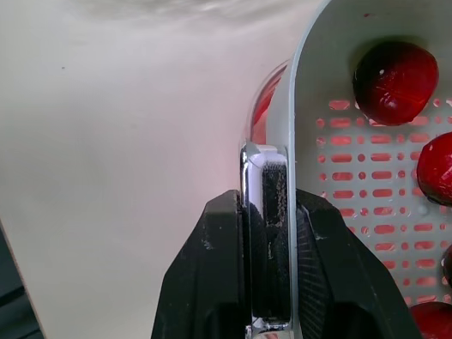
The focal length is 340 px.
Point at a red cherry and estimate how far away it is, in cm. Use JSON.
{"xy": [396, 77], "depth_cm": 12.7}
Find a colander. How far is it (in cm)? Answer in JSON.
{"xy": [352, 160], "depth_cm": 14.5}
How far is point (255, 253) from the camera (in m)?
0.07
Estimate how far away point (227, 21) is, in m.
0.22
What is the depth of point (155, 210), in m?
0.21
